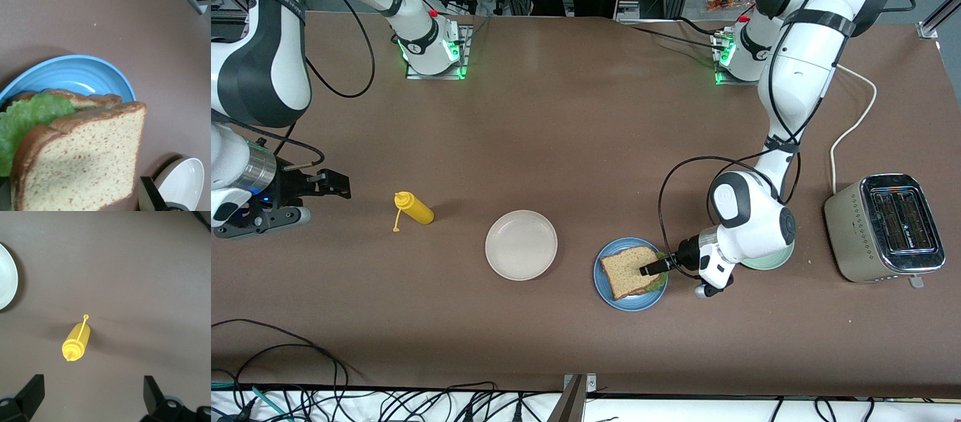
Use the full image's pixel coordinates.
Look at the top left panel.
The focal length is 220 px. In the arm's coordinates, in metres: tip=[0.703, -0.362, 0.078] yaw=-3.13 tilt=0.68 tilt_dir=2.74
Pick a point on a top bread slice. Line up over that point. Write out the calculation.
Top bread slice: at (82, 172)
Spot straight below the gripper: (71, 177)
Error right in the picture ~ 0.009 m
Error up in the picture ~ 0.000 m
Picture right, in the arm's axes = (cos(yaw), sin(yaw)) = (cos(-3.13), sin(-3.13)) = (-1.000, -0.012)
Picture up, in the arm's axes = (-sin(yaw), cos(yaw)) = (0.012, -1.000)
Move = error right * picture right + error up * picture up = 0.009 * (-1.000, -0.012) + 0.000 * (0.012, -1.000) = (-0.009, 0.000) m
New position = tip + move = (0.703, -0.362) + (-0.009, 0.000) = (0.694, -0.362) m
Distance to move = sqrt((-0.009)**2 + 0.000**2) = 0.009 m
Lined up to begin with (within 0.02 m)? 0.009 < 0.02, so yes
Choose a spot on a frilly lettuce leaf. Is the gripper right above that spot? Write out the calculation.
Frilly lettuce leaf: at (22, 126)
Spot straight below the gripper: (71, 177)
Error right in the picture ~ -0.019 m
Error up in the picture ~ 0.032 m
Picture right, in the arm's axes = (cos(yaw), sin(yaw)) = (cos(-3.13), sin(-3.13)) = (-1.000, -0.012)
Picture up, in the arm's axes = (-sin(yaw), cos(yaw)) = (0.012, -1.000)
Move = error right * picture right + error up * picture up = -0.019 * (-1.000, -0.012) + 0.032 * (0.012, -1.000) = (0.019, -0.032) m
New position = tip + move = (0.703, -0.362) + (0.019, -0.032) = (0.722, -0.394) m
Distance to move = sqrt(0.019**2 + (-0.032)**2) = 0.037 m
Lined up (within 0.02 m)? 0.037 >= 0.02, so no
